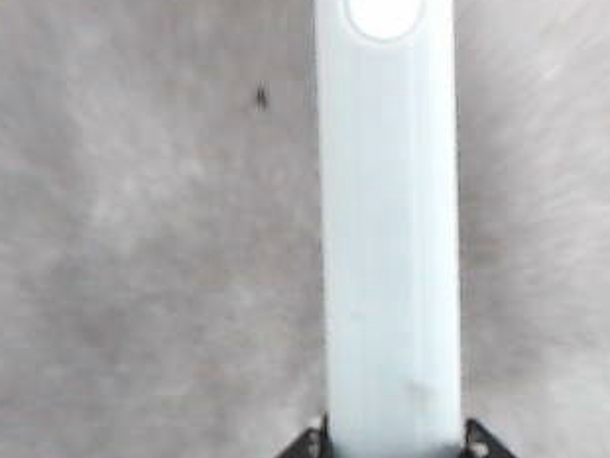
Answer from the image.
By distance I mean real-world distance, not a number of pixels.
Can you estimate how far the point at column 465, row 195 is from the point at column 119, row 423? 9.1 centimetres
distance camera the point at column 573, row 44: 20.7 centimetres
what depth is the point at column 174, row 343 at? 19.6 centimetres
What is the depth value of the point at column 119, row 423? 19.3 centimetres
